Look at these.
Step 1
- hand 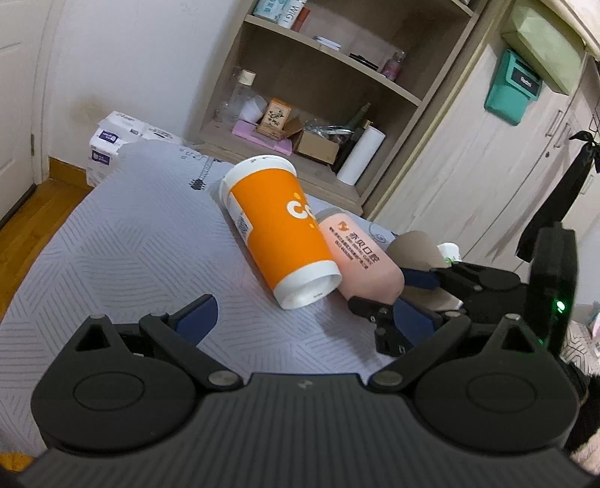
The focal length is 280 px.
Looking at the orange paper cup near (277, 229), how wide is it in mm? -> 68
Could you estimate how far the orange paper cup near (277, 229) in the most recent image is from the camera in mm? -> 238
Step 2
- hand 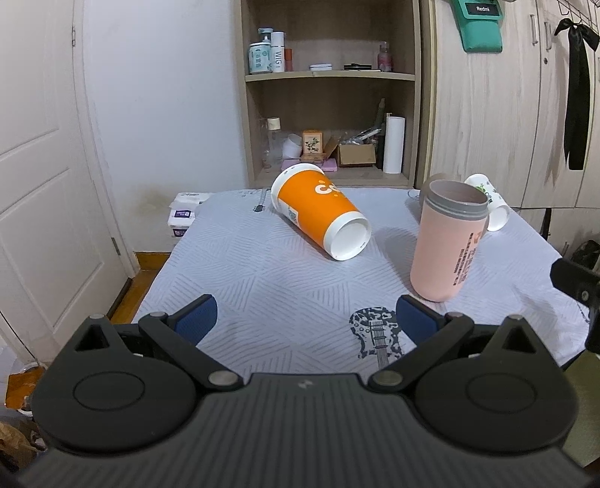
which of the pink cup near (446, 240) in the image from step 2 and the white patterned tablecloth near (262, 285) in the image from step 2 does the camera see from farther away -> white patterned tablecloth
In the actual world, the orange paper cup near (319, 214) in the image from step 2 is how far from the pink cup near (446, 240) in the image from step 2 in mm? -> 151
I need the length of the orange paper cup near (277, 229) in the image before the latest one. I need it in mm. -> 153
